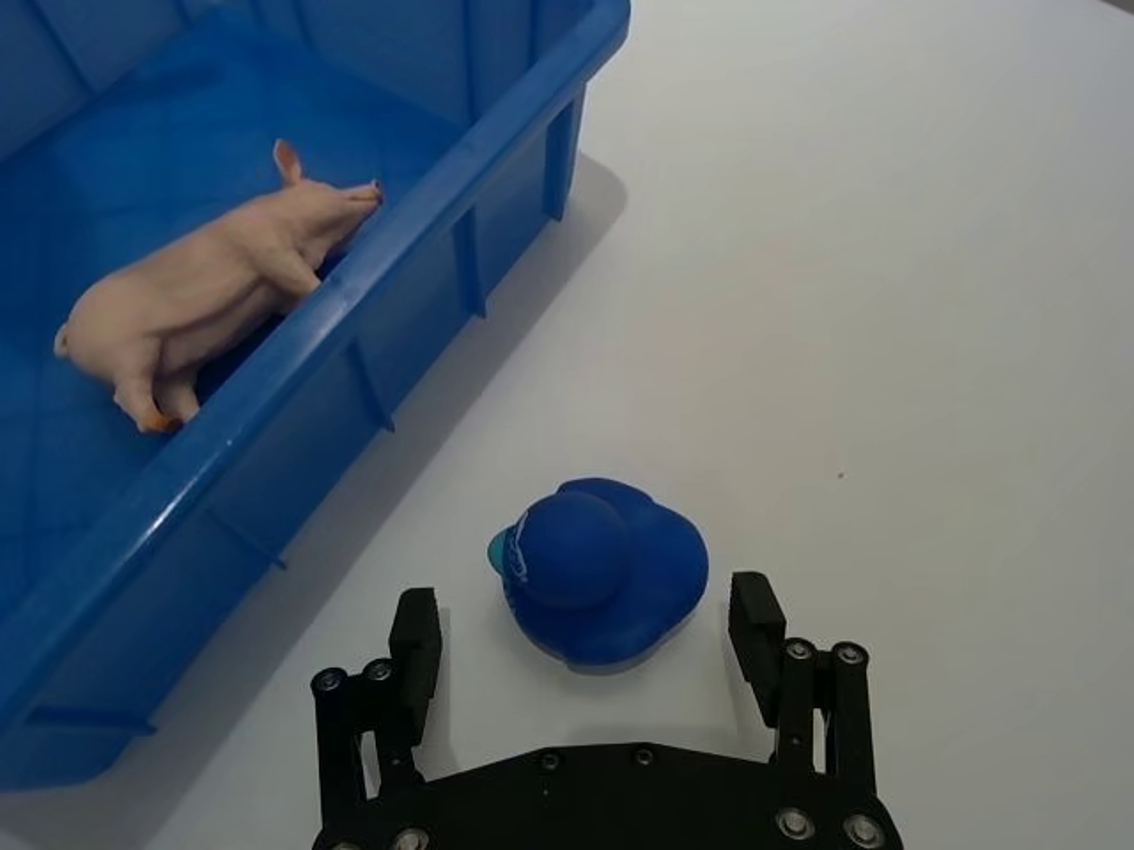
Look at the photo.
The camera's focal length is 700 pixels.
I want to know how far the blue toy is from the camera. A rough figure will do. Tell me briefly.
It's 6 inches away.
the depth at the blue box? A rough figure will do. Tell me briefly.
Its depth is about 9 inches.
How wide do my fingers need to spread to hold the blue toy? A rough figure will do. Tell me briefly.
Somewhere near 2 inches.
